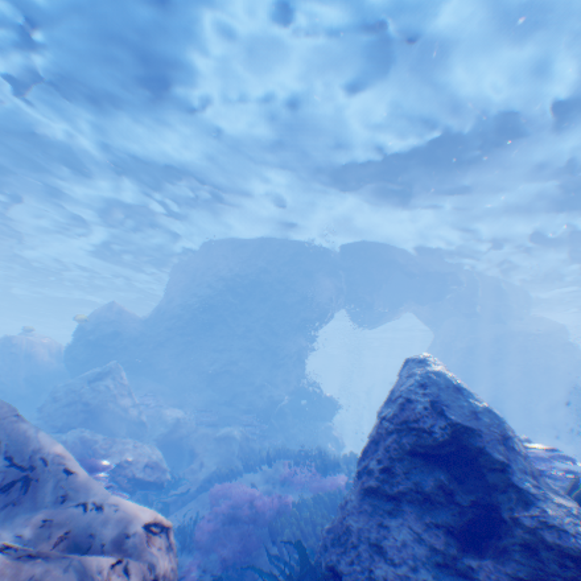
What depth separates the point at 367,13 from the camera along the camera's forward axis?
1030 centimetres

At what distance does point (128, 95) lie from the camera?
13.2 m

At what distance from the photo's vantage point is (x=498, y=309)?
88.8ft

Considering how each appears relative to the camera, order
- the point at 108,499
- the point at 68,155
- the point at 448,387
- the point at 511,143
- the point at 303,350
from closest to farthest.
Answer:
1. the point at 108,499
2. the point at 448,387
3. the point at 511,143
4. the point at 68,155
5. the point at 303,350

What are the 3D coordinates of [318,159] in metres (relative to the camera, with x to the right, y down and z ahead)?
(0.98, -4.70, 15.93)

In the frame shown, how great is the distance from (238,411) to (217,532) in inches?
362

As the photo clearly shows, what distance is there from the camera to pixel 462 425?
532cm

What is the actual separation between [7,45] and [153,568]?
13390mm

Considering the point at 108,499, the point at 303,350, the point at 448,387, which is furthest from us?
the point at 303,350

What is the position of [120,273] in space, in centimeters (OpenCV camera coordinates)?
(-1301, -114, 3179)

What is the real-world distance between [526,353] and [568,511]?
78.7ft

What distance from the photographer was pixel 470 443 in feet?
17.3

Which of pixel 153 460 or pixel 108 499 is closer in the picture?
pixel 108 499

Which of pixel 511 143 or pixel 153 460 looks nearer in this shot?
pixel 153 460

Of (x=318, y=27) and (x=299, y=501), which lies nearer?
(x=318, y=27)

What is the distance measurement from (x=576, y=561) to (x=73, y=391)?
15.7 m

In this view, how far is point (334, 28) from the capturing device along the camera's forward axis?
10687 millimetres

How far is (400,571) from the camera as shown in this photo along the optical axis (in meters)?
4.54

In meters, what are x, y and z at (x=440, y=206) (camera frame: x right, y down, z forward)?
(6.40, -3.51, 18.95)

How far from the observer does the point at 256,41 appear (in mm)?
11121

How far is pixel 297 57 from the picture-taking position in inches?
455

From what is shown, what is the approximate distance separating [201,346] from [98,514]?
675 inches

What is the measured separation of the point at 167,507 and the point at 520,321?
23944 mm
